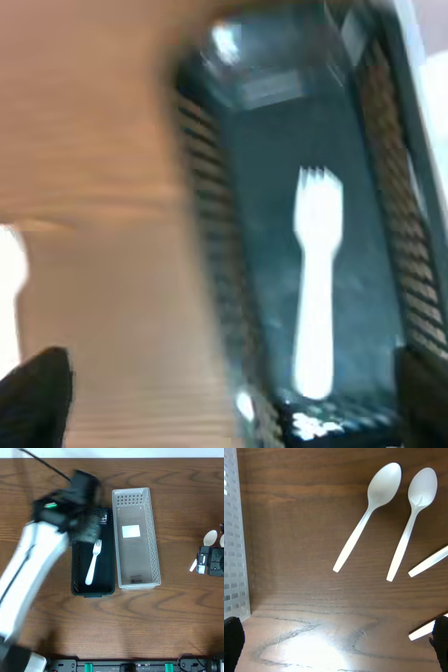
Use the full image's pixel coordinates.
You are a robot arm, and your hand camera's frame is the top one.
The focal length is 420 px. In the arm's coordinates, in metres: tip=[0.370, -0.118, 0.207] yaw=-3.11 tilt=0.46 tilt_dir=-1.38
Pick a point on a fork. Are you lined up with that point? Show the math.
Fork: pixel (314, 287)
Going straight down, the gripper lands at: (266, 263)
Offset right in the picture ≈ 0.035 m
Offset up in the picture ≈ -0.016 m
Picture right, in the arm's axes = (cos(yaw), sin(yaw)) = (cos(-3.11), sin(-3.11)) = (-1.000, -0.032)
Picture up, in the arm's axes = (-sin(yaw), cos(yaw)) = (0.032, -1.000)
Move = offset right * picture right + offset up * picture up = 0.035 * (-1.000, -0.032) + (-0.016) * (0.032, -1.000) = (-0.036, 0.015) m
New position = tip + move = (0.370, -0.118) + (-0.036, 0.015) = (0.334, -0.103) m
Distance to move = sqrt((-0.036)^2 + 0.015^2) = 0.039 m
Lined up (within 0.02 m)? 0.039 >= 0.02, so no
